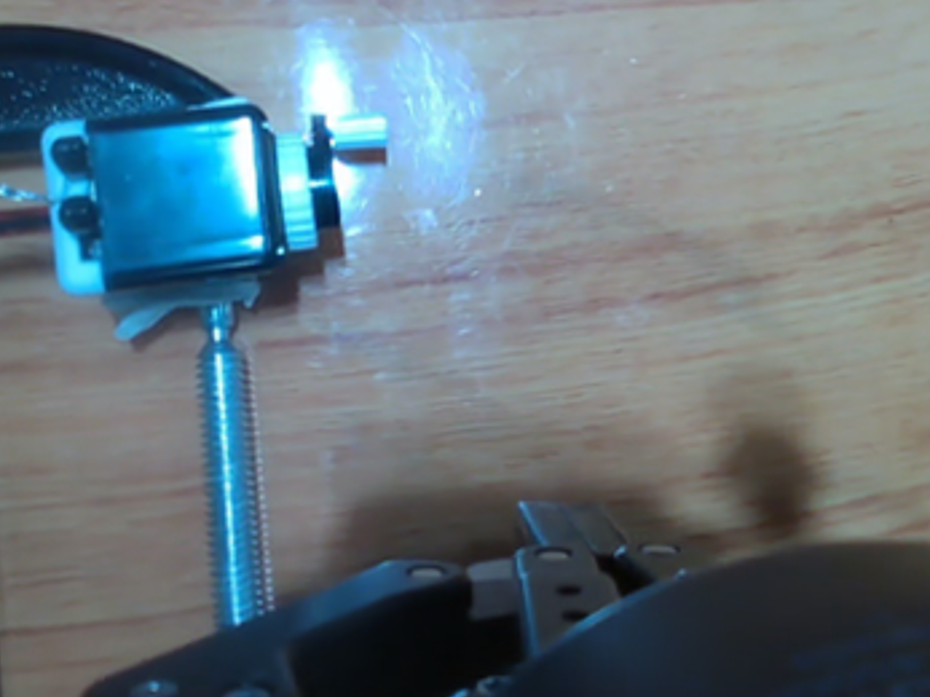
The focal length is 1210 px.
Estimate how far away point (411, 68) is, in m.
0.390
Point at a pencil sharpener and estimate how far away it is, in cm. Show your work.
Position in the image: (191, 194)
Opposite edges: (53, 208), (330, 179)
Span in pixels = √((330 - 53)² + (208 - 179)²) = 279 px
Real span ≈ 7.5 cm
Distance = focal length · real span / span in pixels = 1210 · 7.5 / 279 = 32.5 cm
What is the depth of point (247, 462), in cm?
38.0
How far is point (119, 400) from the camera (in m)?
0.389
